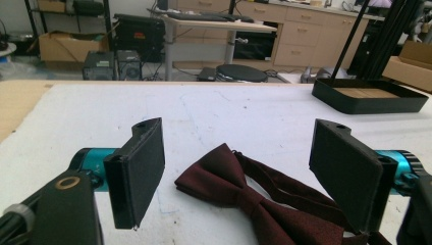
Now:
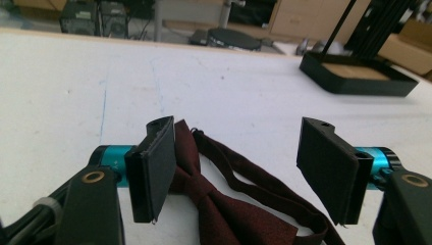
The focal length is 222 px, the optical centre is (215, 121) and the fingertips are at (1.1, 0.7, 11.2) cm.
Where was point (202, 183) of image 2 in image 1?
[253, 194]
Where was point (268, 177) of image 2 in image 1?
[306, 188]
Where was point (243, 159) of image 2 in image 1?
[280, 174]
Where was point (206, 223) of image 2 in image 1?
[263, 226]
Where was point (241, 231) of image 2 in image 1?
[295, 232]
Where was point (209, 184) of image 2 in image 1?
[258, 194]
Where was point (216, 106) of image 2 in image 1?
[246, 132]
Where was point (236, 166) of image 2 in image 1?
[275, 181]
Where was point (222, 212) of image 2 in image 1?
[275, 217]
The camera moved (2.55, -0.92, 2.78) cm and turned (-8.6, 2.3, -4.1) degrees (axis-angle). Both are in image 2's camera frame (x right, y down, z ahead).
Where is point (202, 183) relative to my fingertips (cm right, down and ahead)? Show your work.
Same point in image 1: (253, 194)
Lens distortion: small
With the camera's turn undone = (253, 194) rotated by (8.6, -2.3, 4.1) degrees = (239, 160)
Disparity in x = 239 - 202 = 37 px
Pixels from centre = 239 - 215 = 24 px
Depth = (focal length * move right - pixels from centre * move ahead) / disparity = (222 * 2.55 - 24 * 2.78) / 37 = (566.1 - 66.72) / 37 = 499.38 / 37 = 13.5 cm
Right of the camera = (x - centre x) * depth / focal length = (202 - 215) * 13.5 / 222 = -0.8 cm
Down from the camera = (y - centre y) * depth / focal length = (183 - 121) * 13.5 / 222 = 3.8 cm
Offset = (right, down, depth) - fingertips = (-0.8, 3.8, 13.5) - (1.1, 0.7, 11.2) = (-1.9, 3.1, 2.3) cm
Is that point where the fingertips would close? no
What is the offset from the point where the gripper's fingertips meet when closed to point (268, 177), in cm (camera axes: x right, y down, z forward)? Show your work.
Same point in image 1: (306, 188)
Lens distortion: small
With the camera's turn undone = (306, 188) rotated by (8.6, -2.3, 4.1) degrees = (289, 158)
Disparity in x = 289 - 268 = 21 px
Pixels from centre = 289 - 215 = 74 px
Depth = (focal length * move right - pixels from centre * move ahead) / disparity = (222 * 2.55 - 74 * 2.78) / 21 = (566.1 - 205.72) / 21 = 360.38 / 21 = 17.2 cm
Right of the camera = (x - centre x) * depth / focal length = (268 - 215) * 17.2 / 222 = 4.1 cm
Down from the camera = (y - centre y) * depth / focal length = (177 - 121) * 17.2 / 222 = 4.3 cm
Offset = (right, down, depth) - fingertips = (4.1, 4.3, 17.2) - (1.1, 0.7, 11.2) = (3.0, 3.6, 6.0) cm
Is that point where the fingertips would close? no
